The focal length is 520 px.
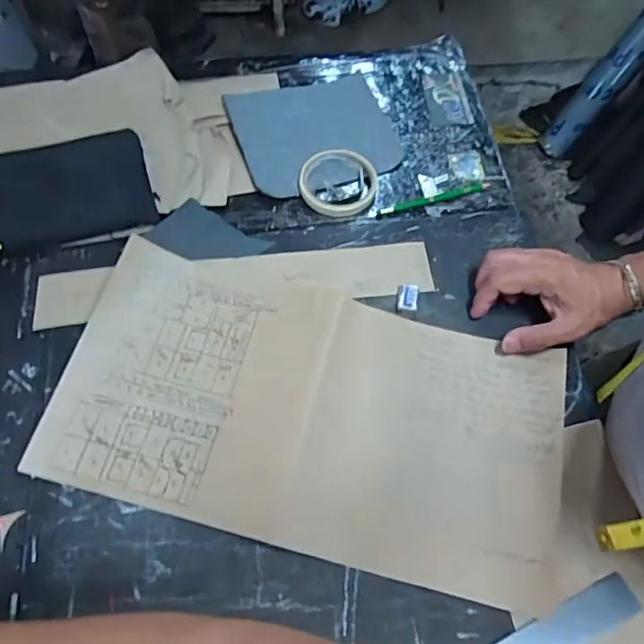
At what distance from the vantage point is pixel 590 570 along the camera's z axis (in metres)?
0.418

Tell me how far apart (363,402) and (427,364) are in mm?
73

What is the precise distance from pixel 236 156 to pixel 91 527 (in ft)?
1.362

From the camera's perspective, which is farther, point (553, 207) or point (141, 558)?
point (553, 207)

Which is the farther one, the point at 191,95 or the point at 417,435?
the point at 191,95

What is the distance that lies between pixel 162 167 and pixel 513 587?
55.4cm

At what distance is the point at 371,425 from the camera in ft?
1.528

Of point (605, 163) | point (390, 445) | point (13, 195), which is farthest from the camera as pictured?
point (605, 163)

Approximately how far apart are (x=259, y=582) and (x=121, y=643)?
0.160m

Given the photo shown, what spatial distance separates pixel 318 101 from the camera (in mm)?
672

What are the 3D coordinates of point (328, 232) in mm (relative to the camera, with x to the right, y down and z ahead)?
(7, -97, 568)

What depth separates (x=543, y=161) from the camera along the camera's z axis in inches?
72.10

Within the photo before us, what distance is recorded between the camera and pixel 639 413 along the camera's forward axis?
0.359 m

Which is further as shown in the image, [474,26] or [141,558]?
[474,26]

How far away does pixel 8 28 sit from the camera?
1489 millimetres

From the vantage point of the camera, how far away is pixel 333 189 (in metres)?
0.608

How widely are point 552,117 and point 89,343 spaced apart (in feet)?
6.127

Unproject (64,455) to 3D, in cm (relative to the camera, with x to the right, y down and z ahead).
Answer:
(-22.1, 11.4, 44.8)

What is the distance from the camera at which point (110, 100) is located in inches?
25.17

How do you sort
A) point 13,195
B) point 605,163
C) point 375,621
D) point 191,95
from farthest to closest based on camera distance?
1. point 605,163
2. point 191,95
3. point 13,195
4. point 375,621

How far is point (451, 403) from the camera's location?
0.478 m

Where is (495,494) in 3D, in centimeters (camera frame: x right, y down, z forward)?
(14.6, 14.5, 43.9)

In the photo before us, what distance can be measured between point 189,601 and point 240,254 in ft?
1.045
